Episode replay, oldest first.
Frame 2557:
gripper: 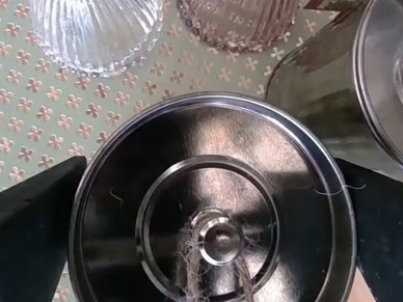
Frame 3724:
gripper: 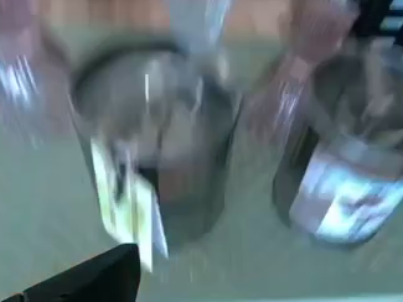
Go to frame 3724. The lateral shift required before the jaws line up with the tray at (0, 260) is 14.1 cm to the left.
